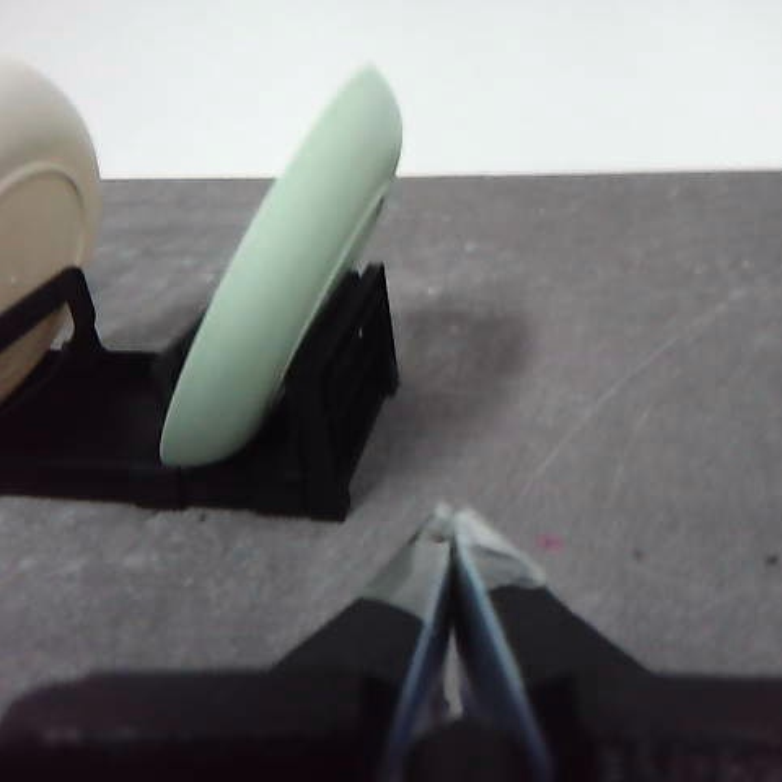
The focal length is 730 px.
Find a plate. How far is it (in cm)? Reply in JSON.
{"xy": [308, 228], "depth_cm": 25.1}
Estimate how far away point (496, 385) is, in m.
0.42
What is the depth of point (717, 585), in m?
0.29
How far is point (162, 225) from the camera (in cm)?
68.0
